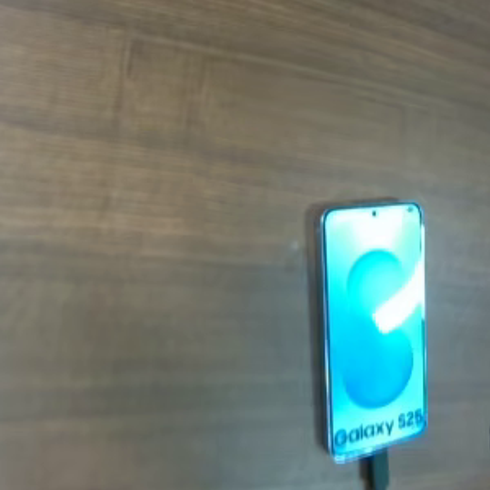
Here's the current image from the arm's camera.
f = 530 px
[request] How much distance separates the camera from the phone, in cm? Digits only.
[reply] 30.6
[request] How big is the phone along its longest side, in cm? Digits only.
[reply] 14.6
